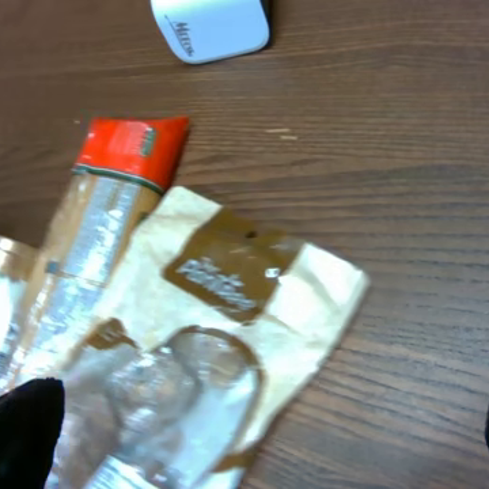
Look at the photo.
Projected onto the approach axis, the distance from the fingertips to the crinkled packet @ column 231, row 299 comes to 158 mm.
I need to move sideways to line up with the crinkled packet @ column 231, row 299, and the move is 25 mm left.
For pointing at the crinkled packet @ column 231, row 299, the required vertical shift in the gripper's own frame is down.
